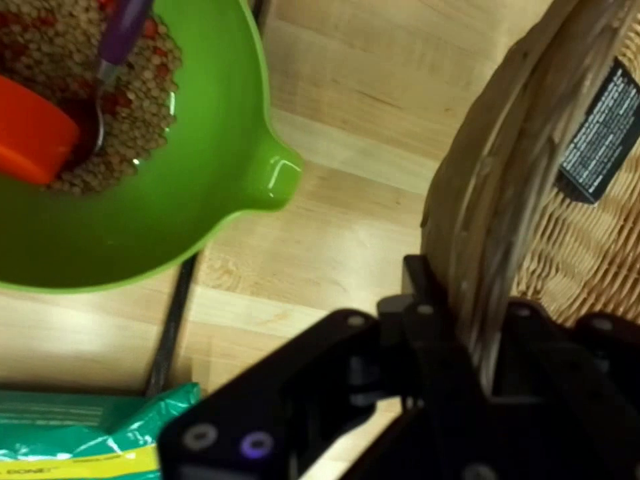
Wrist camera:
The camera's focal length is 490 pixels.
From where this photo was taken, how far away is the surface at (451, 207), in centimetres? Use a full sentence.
The range from the camera to the surface at (451, 207) is 14.3 centimetres.

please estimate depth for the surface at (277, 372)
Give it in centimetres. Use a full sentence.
The surface at (277, 372) appears at a camera distance of 10.1 centimetres.

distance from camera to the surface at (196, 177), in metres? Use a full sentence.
Looking through the camera, the surface at (196, 177) is about 0.305 metres away.

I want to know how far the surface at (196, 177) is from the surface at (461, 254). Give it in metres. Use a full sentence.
The surface at (196, 177) and the surface at (461, 254) are 0.211 metres apart.

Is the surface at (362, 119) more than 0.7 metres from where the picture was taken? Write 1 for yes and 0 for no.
0

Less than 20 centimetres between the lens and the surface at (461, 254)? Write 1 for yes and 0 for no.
1

